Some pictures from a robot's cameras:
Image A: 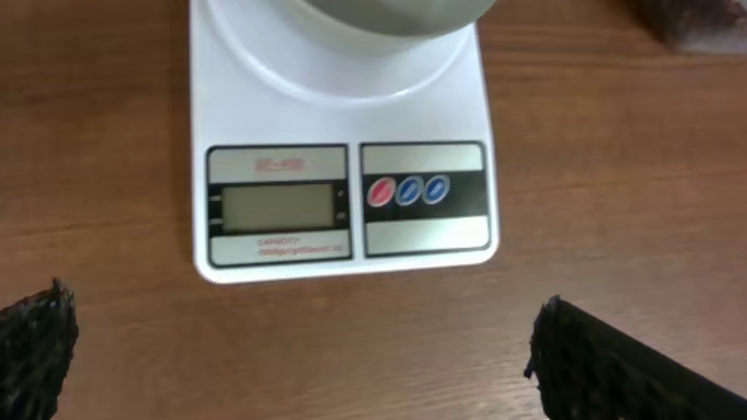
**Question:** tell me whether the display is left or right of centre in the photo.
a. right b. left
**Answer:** b. left

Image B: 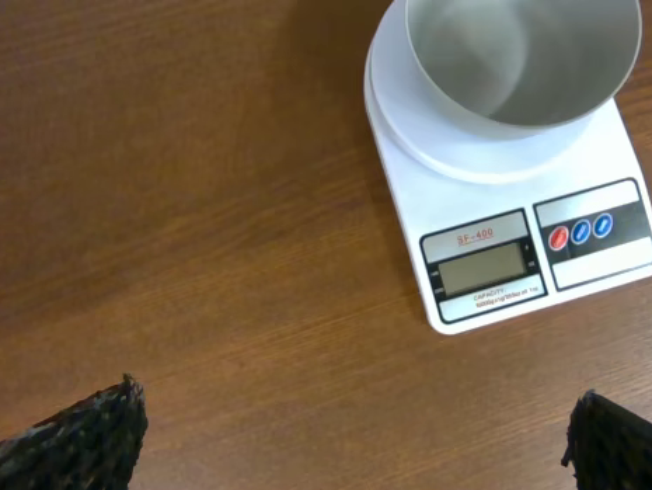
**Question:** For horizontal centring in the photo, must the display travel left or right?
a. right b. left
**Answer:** b. left

